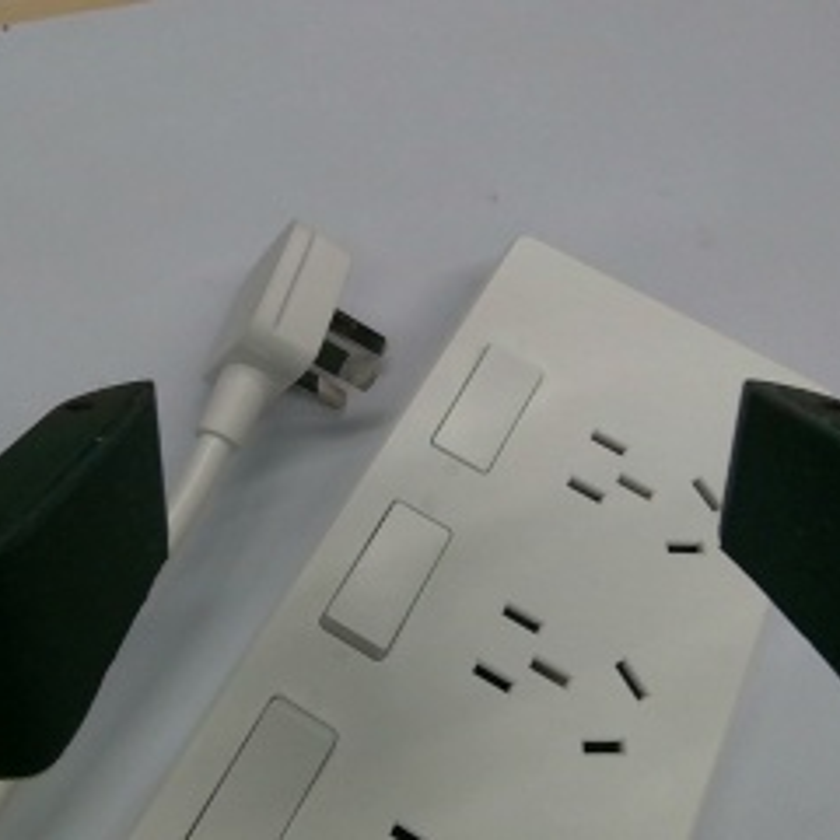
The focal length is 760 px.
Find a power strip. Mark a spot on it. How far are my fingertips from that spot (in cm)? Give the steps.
Where the fingertips would meet: pixel (464, 463), depth ≈ 11.2 cm
Power strip: pixel (481, 691), depth ≈ 14.1 cm
Ahead = object depth - fingertip depth = 14.1 - 11.2 = 2.9 cm
Right of the fingertips ≈ 0.6 cm
Down from the fingertips ≈ 4.4 cm
Distance = sqrt(ahead^2 + right^2 + down^2) = sqrt(2.9^2 + 0.6^2 + 4.4^2) = 5.3 cm
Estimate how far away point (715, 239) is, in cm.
22.3
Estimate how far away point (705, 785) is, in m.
0.14
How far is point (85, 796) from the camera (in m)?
0.15
